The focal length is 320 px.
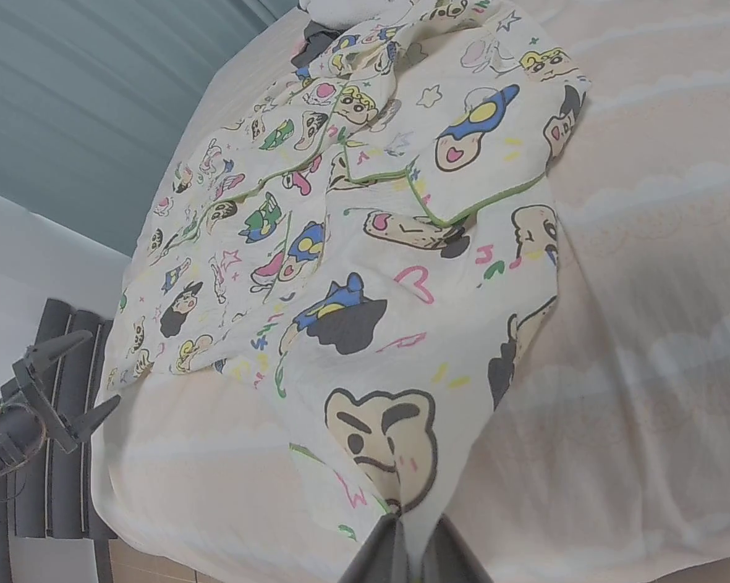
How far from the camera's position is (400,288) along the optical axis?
0.150 meters

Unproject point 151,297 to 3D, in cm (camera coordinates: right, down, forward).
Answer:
(-28.5, 0.0, 39.3)

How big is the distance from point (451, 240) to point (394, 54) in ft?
0.706

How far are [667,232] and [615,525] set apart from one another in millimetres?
127

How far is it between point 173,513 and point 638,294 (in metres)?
0.359

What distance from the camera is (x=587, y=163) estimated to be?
0.458ft

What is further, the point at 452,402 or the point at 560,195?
the point at 560,195

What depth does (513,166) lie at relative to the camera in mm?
148

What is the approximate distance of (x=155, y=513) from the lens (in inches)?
9.16

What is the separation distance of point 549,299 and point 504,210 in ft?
0.167

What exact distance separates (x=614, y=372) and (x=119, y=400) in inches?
19.41

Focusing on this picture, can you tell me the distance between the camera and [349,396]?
4.18 inches

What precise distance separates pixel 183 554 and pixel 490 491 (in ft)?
0.960

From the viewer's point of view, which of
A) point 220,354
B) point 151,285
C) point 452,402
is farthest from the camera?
point 151,285

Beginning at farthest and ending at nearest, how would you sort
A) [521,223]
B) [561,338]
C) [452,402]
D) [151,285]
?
1. [151,285]
2. [521,223]
3. [561,338]
4. [452,402]

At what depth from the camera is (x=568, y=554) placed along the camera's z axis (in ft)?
0.279

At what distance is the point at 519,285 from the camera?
0.408ft

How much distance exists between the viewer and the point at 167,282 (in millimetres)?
376

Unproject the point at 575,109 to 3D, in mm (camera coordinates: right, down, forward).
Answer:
(115, -109, 150)

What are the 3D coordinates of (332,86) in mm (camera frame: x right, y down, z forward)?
(-39, -222, 325)

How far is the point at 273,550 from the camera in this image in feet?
0.520

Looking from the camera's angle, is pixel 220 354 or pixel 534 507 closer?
pixel 534 507

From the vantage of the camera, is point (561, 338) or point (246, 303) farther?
point (246, 303)
